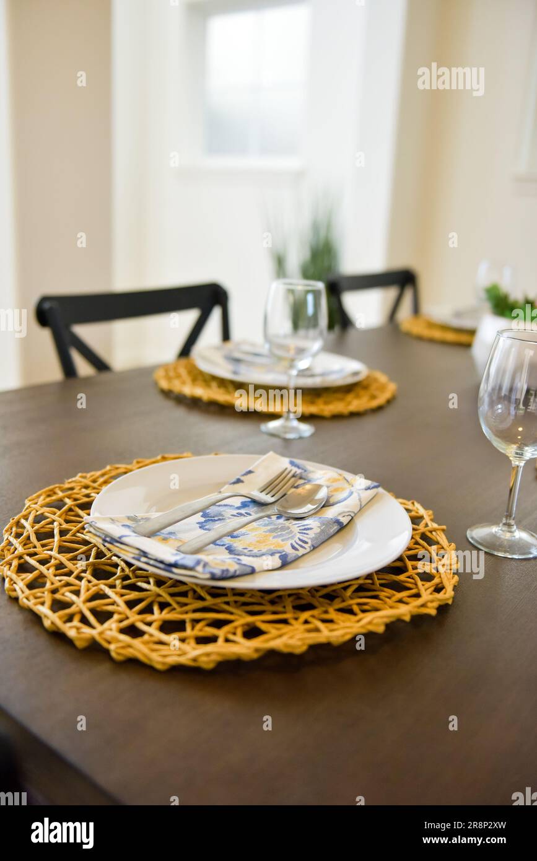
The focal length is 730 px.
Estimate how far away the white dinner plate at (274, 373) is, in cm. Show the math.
Opposite edges: (191, 358), (366, 376)
Physical size parallel to the image plane ≈ 30.9 cm
Size in the image = √((366 − 191)² + (376 − 358)²) = 176 px
Distance from the camera = focal length × physical size ÷ size in the image = 730 × 30.9 ÷ 176 = 128.2 cm
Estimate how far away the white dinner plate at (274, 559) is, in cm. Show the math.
Opposite edges: (92, 503), (408, 543)
Physical size parallel to the image plane ≈ 28.7 cm
Size in the image = √((408 − 92)² + (543 − 503)²) = 319 px
Distance from the camera = focal length × physical size ÷ size in the image = 730 × 28.7 ÷ 319 = 65.7 cm
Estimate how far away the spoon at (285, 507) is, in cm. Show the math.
Opposite edges: (189, 554), (326, 486)
Physical size parallel to the image plane ≈ 14.4 cm
Size in the image = √((326 − 189)² + (554 − 486)²) = 153 px
Distance from the camera = focal length × physical size ÷ size in the image = 730 × 14.4 ÷ 153 = 68.7 cm
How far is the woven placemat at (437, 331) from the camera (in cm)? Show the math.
Opposite edges: (400, 323), (473, 341)
Physical size parallel to the image plane ≈ 18.2 cm
Size in the image = √((473 − 400)² + (341 − 323)²) = 75 px
Distance from the camera = focal length × physical size ÷ size in the image = 730 × 18.2 ÷ 75 = 177.1 cm
